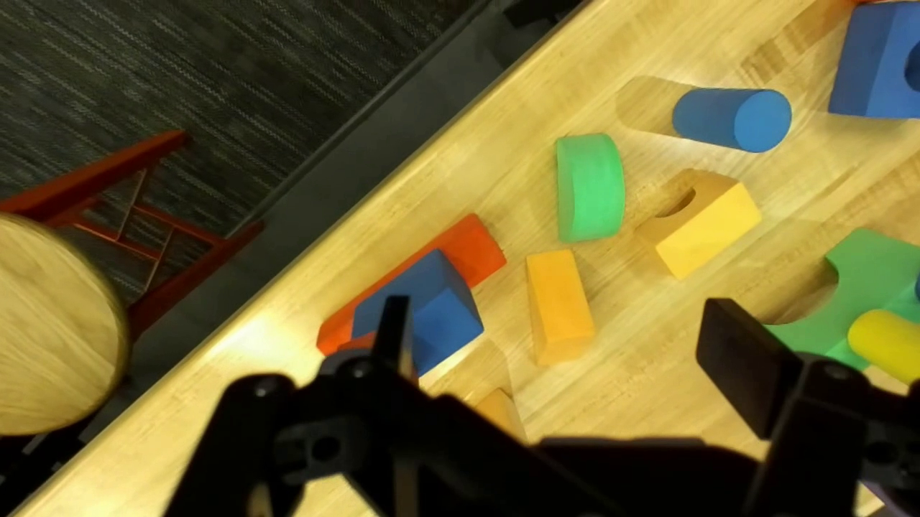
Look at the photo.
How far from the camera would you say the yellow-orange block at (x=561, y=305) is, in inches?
15.6 inches

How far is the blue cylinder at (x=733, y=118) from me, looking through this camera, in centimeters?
32.1 centimeters

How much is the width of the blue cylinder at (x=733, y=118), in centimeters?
3.9 centimeters

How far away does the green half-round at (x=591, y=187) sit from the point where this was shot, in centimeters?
36.4 centimeters

